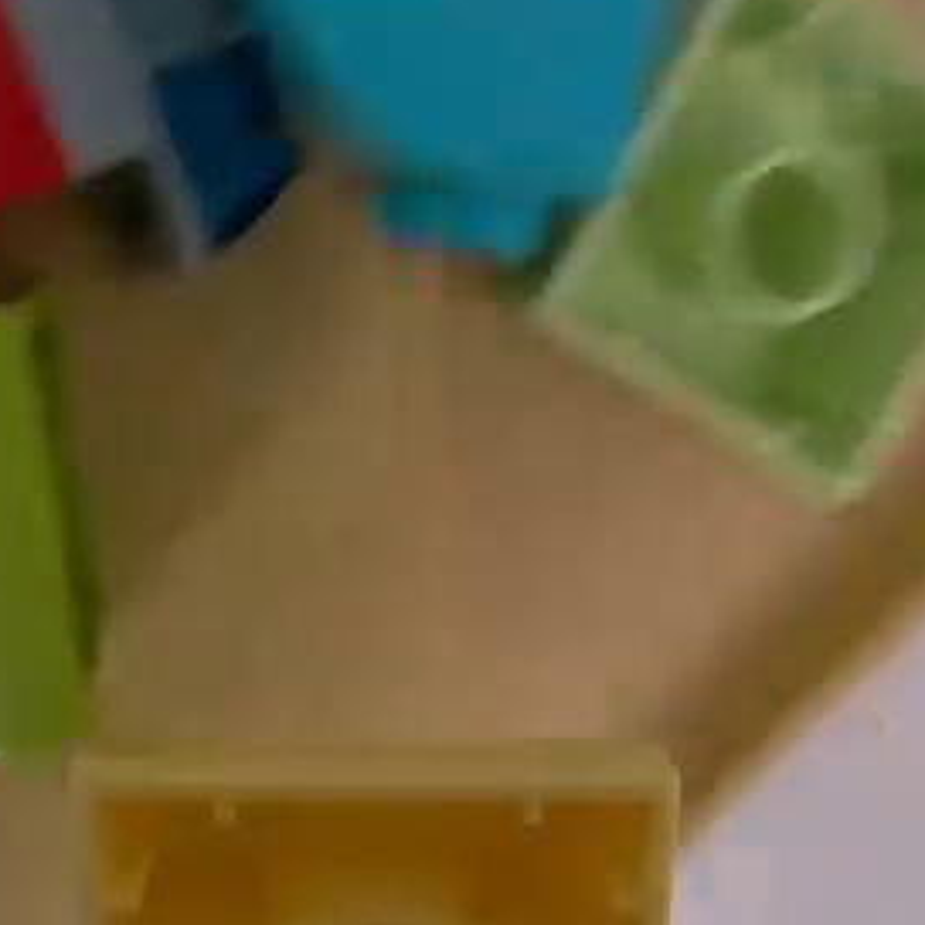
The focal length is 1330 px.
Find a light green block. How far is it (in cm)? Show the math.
Location: (783, 266)
Edges: (671, 406), (899, 31)
Size in the image = √((899 - 671)² + (406 - 31)²) = 439 px
Real size ≈ 3.4 cm
Distance from the camera = focal length × real size / size in the image = 1330 × 3.4 / 439 = 10.3 cm
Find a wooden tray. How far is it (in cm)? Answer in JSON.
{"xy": [389, 522], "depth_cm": 12.9}
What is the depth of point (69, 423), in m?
0.119
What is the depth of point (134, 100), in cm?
9.9
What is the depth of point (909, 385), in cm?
10.9
